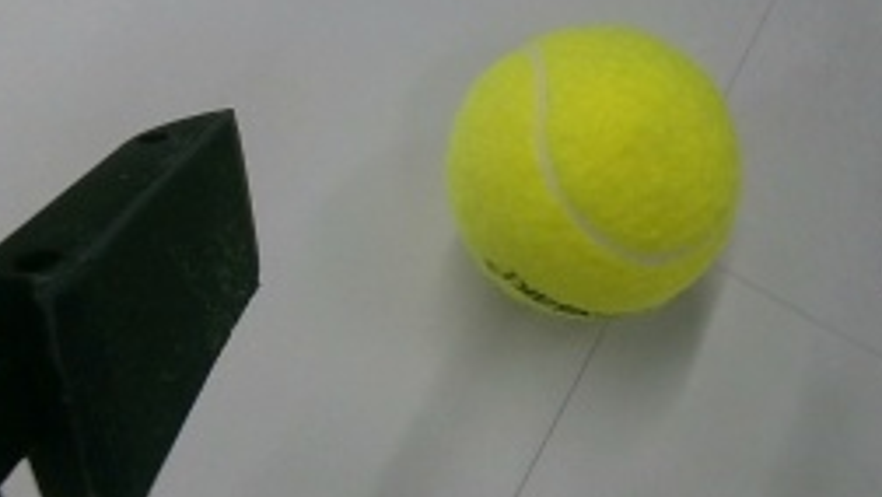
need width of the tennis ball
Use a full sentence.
The real-world width of the tennis ball is close to 2.4 in.
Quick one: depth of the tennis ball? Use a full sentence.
The estimated depth of the tennis ball from the camera is 5.7 in.
